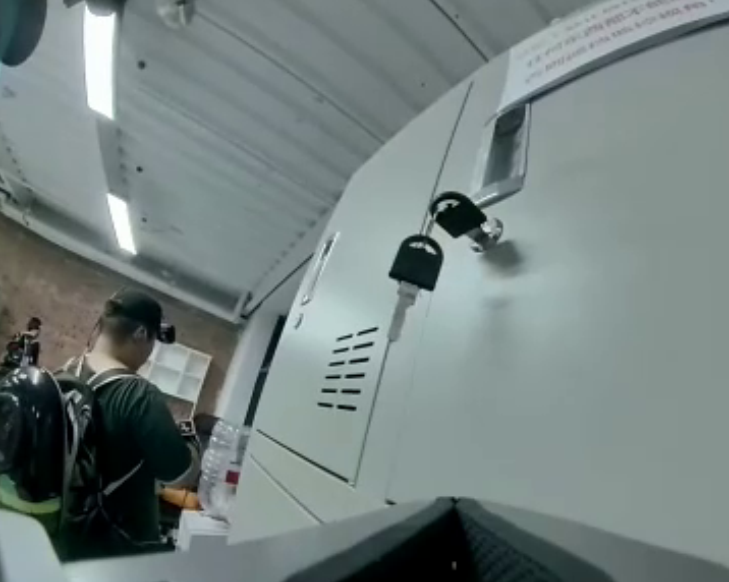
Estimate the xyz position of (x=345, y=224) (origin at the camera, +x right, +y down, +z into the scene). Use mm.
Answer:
(-27, -89, 430)

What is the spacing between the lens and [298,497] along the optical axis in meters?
0.203

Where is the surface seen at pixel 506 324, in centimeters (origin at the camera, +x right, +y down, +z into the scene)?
(5.8, 1.3, 11.7)

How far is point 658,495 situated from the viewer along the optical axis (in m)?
0.042

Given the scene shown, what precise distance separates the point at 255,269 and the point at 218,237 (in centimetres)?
64.2

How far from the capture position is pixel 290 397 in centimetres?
30.4

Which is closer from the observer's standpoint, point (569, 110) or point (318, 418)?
point (569, 110)

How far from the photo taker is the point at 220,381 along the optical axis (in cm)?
437.3

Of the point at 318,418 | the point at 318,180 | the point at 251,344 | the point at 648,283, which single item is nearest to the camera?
the point at 648,283

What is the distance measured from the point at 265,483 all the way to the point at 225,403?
3.978 metres

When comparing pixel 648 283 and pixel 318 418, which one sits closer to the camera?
pixel 648 283

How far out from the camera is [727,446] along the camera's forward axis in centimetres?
3.3

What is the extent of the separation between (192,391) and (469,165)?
16.162 feet

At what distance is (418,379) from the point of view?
0.487 feet

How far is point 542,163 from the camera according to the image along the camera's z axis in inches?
5.83

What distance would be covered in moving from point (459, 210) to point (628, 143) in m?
0.087

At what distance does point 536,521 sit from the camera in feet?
0.217

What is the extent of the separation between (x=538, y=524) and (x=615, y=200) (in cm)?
12.6

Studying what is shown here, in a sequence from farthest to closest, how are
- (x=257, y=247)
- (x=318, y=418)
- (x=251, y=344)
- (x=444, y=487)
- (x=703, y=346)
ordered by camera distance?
(x=251, y=344)
(x=257, y=247)
(x=318, y=418)
(x=444, y=487)
(x=703, y=346)

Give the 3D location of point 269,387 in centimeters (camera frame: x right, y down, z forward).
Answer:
(-12.6, 12.0, 39.2)

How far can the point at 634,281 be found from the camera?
0.076m

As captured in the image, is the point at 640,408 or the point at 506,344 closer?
the point at 640,408

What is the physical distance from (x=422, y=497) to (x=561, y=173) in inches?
6.62
